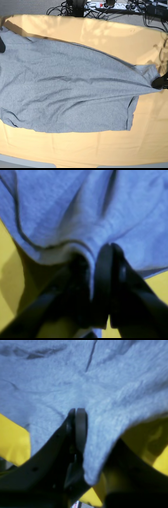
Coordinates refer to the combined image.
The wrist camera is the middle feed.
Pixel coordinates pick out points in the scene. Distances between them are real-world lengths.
[INFO] pixel x=33, y=189–pixel x=17, y=295 distance: 4 in.
[INFO] pixel x=8, y=276 to pixel x=160, y=286 dist: 7 in.
[INFO] pixel x=8, y=276 z distance from camera: 7 in.
[INFO] pixel x=33, y=189 camera range: 8 in.
